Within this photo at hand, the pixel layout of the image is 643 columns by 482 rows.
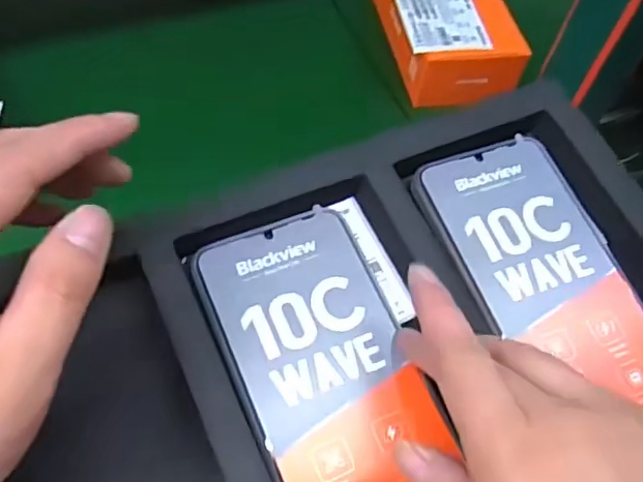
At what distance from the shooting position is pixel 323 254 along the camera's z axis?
28.4 cm

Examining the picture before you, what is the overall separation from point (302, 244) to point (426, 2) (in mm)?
377

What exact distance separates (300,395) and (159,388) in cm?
6.0

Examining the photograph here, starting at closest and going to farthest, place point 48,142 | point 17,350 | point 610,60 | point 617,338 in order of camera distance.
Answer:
1. point 17,350
2. point 48,142
3. point 617,338
4. point 610,60

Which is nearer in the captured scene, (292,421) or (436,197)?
(292,421)

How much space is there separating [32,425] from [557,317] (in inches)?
9.10

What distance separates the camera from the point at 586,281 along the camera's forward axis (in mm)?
295

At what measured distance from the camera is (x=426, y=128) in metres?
0.322

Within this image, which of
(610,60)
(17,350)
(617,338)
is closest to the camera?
(17,350)

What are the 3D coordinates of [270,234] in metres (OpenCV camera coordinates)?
(-0.025, -0.003, 0.285)

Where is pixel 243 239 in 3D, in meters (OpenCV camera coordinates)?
(-0.037, 0.000, 0.281)

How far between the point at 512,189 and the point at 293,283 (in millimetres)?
131

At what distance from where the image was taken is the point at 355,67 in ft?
2.002

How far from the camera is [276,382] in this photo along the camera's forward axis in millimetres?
252

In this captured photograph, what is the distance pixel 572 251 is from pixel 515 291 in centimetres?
4.1

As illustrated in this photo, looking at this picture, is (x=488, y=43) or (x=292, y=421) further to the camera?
(x=488, y=43)

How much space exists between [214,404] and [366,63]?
45.2 centimetres

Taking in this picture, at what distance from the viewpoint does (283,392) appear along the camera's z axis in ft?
0.820

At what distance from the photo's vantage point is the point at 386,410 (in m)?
0.253

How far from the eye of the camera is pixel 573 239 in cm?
30.6

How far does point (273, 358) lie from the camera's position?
0.257 m

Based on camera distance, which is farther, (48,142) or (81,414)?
(81,414)

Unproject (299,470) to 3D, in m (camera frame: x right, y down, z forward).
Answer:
(-0.009, 0.093, 0.235)
